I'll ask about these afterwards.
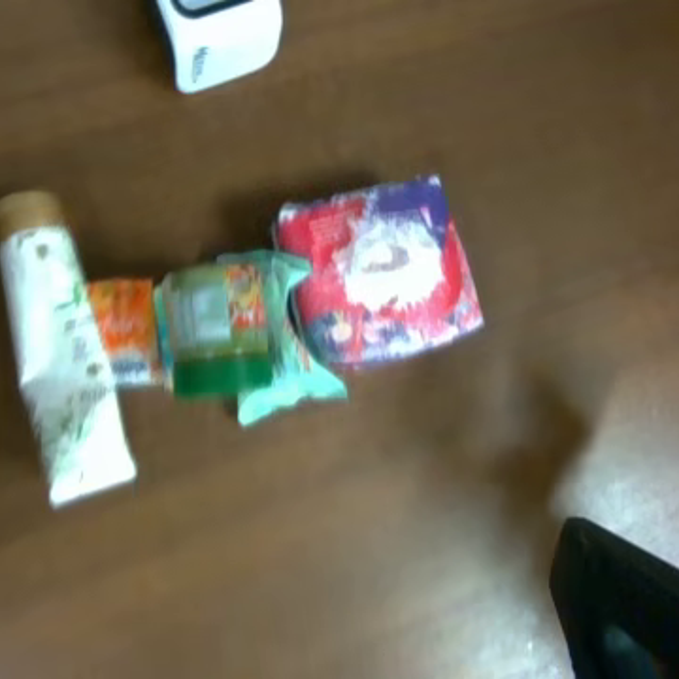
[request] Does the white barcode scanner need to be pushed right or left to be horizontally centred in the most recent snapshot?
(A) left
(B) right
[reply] B
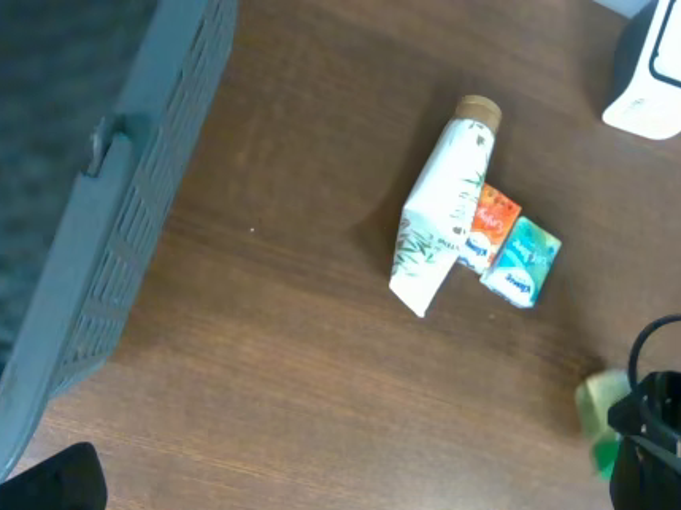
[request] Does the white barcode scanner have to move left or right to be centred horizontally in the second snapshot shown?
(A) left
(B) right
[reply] A
